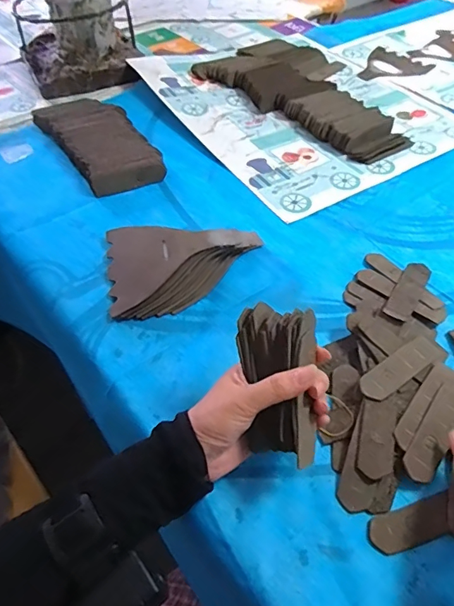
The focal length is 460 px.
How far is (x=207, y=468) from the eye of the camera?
0.334 metres

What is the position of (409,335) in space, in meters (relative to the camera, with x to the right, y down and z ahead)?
(0.174, 0.031, 0.441)

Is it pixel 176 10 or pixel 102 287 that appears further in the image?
pixel 176 10

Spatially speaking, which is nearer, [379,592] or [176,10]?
[379,592]

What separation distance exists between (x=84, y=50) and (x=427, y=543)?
0.823 metres

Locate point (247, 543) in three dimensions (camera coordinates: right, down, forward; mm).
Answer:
(15, 174, 334)

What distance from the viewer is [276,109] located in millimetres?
725

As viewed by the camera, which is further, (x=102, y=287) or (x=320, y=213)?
(x=320, y=213)

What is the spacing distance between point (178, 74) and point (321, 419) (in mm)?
658

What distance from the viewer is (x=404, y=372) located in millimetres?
410

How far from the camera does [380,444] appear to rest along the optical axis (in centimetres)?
36.7

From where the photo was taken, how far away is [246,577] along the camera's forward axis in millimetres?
321

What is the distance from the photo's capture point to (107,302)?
47.8cm

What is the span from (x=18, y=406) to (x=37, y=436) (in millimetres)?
86

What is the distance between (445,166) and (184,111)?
0.387m

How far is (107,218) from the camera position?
572mm

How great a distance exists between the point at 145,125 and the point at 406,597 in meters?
0.654

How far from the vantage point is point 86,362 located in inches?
17.66

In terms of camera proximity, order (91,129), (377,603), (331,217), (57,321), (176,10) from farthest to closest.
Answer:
(176,10) > (91,129) > (331,217) > (57,321) > (377,603)

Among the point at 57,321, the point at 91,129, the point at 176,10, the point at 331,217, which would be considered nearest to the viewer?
the point at 57,321

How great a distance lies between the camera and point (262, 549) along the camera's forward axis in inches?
13.02

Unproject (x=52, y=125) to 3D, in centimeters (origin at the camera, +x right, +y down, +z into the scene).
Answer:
(-24.8, -25.2, 65.6)

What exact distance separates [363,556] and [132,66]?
75.7 centimetres
